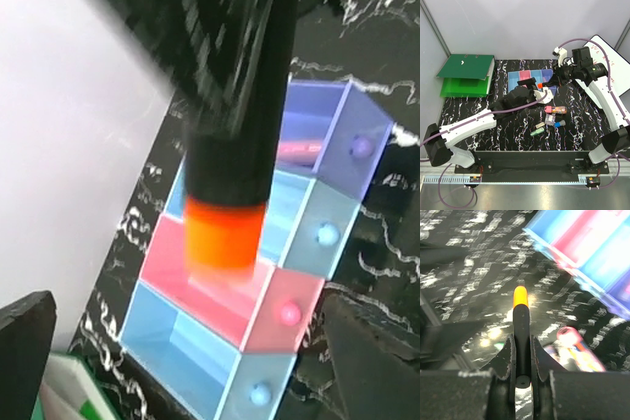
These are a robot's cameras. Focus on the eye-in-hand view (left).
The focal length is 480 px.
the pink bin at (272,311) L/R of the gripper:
right
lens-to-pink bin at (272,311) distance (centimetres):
38.8
